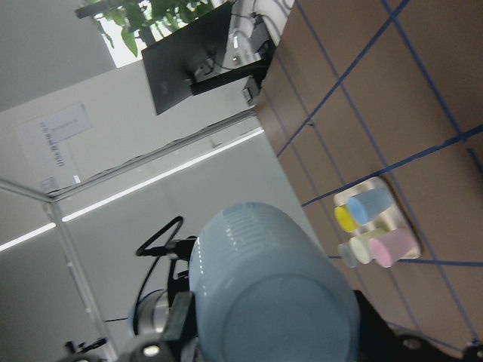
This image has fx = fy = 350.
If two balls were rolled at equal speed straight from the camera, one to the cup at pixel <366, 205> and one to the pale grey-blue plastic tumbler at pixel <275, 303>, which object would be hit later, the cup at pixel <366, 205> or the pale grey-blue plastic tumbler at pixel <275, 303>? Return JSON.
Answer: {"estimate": "the cup"}
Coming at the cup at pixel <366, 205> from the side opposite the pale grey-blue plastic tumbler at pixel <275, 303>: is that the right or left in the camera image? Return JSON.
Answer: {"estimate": "right"}
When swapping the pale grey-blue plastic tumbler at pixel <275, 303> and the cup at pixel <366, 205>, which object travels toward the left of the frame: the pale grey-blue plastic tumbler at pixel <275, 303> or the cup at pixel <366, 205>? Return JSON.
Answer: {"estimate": "the cup"}
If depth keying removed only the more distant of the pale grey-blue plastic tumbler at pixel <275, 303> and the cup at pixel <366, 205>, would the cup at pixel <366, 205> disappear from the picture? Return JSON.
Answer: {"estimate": "yes"}
